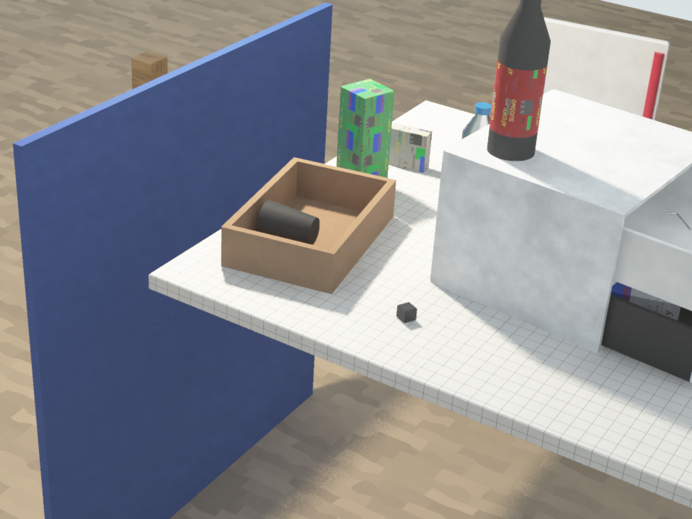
* **which farther the cup at pixel [287, 223] vs the spot at [328, 158]:** the spot at [328, 158]
* **the box at pixel [365, 127] depth estimate:** 2.3 m
* **the block at pixel [406, 312] distance from lens:** 2.0 m
* **more distant of the spot at [32, 338] / the spot at [620, 270]:** the spot at [32, 338]
* **farther from camera (the spot at [667, 118] vs the spot at [251, 209]):** the spot at [667, 118]
